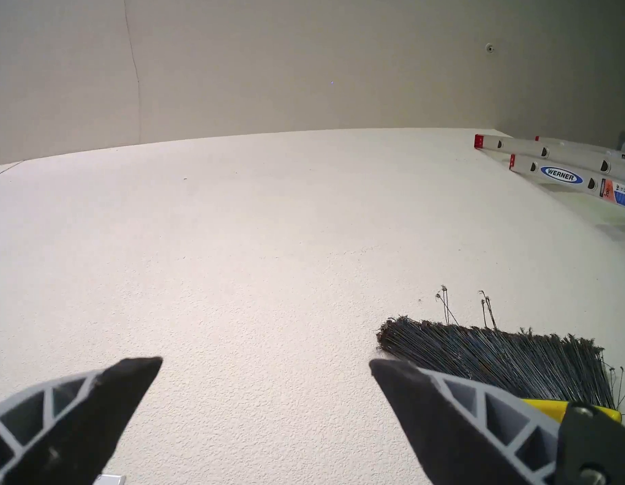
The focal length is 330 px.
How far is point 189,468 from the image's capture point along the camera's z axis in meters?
0.36

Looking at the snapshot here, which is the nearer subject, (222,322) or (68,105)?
(222,322)

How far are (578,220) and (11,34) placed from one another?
2.83m

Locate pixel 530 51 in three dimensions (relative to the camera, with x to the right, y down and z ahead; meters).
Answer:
(1.296, -1.128, 1.844)

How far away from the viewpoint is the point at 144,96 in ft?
5.82

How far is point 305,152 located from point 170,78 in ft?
3.00

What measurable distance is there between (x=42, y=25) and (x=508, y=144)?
96.63 inches

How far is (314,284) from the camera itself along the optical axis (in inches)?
27.75

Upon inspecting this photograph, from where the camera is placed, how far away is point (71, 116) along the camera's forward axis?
1.76m

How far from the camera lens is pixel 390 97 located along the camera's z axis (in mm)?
1930

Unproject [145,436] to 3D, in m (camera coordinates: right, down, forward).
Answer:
(-0.226, 0.267, 0.392)

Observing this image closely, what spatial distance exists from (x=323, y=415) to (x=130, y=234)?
76.5 centimetres

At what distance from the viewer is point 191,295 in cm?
66.4

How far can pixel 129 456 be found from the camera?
365 millimetres

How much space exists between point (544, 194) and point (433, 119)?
1009 millimetres

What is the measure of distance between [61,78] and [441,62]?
216.0 cm

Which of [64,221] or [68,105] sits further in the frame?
[68,105]

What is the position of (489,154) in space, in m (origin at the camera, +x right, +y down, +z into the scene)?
(0.825, -0.413, 1.570)

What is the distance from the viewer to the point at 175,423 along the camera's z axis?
0.41 metres

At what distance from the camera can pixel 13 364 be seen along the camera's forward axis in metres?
0.47

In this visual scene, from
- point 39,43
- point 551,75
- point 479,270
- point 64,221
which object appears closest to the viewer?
point 479,270

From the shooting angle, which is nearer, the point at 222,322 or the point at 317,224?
the point at 222,322

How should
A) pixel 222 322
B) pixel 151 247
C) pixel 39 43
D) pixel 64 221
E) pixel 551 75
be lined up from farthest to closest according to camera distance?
pixel 551 75, pixel 39 43, pixel 64 221, pixel 151 247, pixel 222 322
